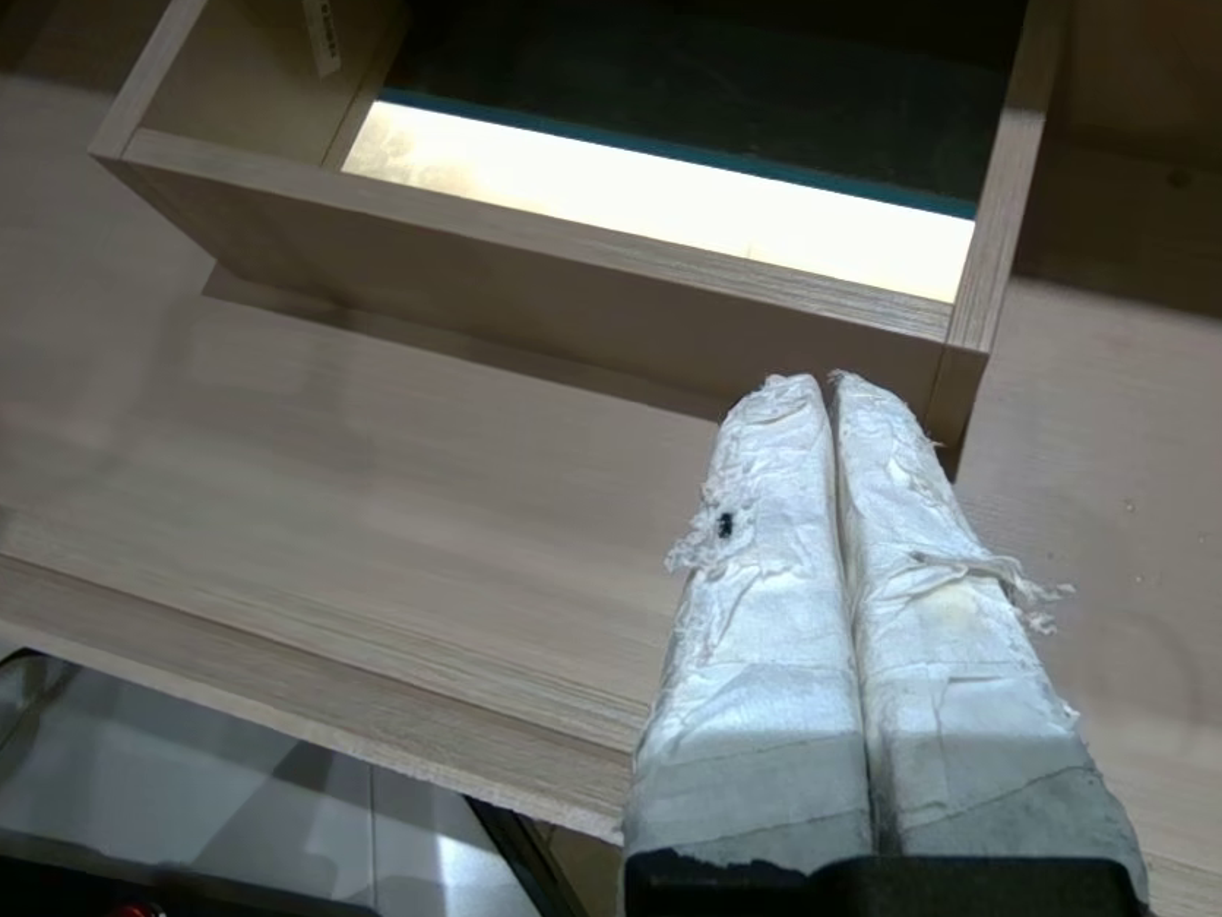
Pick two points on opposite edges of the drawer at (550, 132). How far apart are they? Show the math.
Physical span ~ 41.1 cm
Opposite edges: (132, 74), (1024, 198)
Span in pixels = sqrt((1024 - 132)**2 + (198 - 74)**2) = 901 px
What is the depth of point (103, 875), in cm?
45.3
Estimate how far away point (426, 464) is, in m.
0.494
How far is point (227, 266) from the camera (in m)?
0.525
